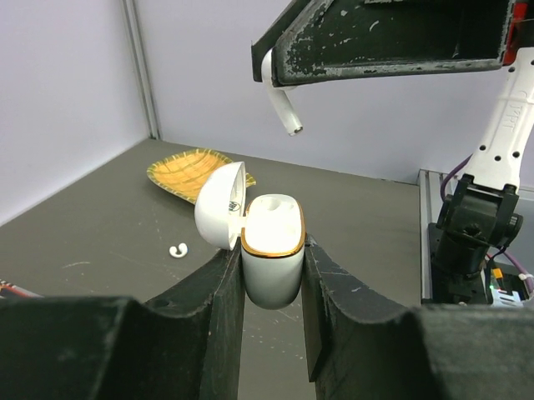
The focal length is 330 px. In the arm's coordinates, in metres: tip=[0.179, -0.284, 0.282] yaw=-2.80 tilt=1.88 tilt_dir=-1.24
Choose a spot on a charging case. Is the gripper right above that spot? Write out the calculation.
Charging case: at (271, 231)
Spot straight below the gripper: (273, 242)
Offset right in the picture ≈ 0.001 m
Offset up in the picture ≈ -0.025 m (as if seen from straight overhead; perspective puts the point's pixel above the landing spot)
Picture right, in the arm's axes = (cos(yaw), sin(yaw)) = (cos(-2.80), sin(-2.80)) = (-0.942, -0.335)
Picture up, in the arm's axes = (-sin(yaw), cos(yaw)) = (0.335, -0.942)
Move = offset right × picture right + offset up × picture up = 0.001 × (-0.942, -0.335) + (-0.025) × (0.335, -0.942) = (-0.009, 0.023) m
New position = tip + move = (0.179, -0.284) + (-0.009, 0.023) = (0.170, -0.261) m
Length of the move = √((-0.009)² + 0.023²) = 0.025 m
Lined up (within 0.02 m)? 0.025 ≥ 0.02, so no
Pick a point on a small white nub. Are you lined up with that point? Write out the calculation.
Small white nub: at (182, 246)
Spot straight below the gripper: (273, 242)
Offset right in the picture ≈ -0.153 m
Offset up in the picture ≈ 0.286 m
Picture right, in the arm's axes = (cos(yaw), sin(yaw)) = (cos(-2.80), sin(-2.80)) = (-0.942, -0.335)
Picture up, in the arm's axes = (-sin(yaw), cos(yaw)) = (0.335, -0.942)
Move = offset right × picture right + offset up × picture up = -0.153 × (-0.942, -0.335) + 0.286 × (0.335, -0.942) = (0.240, -0.218) m
New position = tip + move = (0.179, -0.284) + (0.240, -0.218) = (0.419, -0.502) m
Length of the move = √(0.240² + (-0.218)²) = 0.324 m
Lined up (within 0.02 m)? 0.324 ≥ 0.02, so no
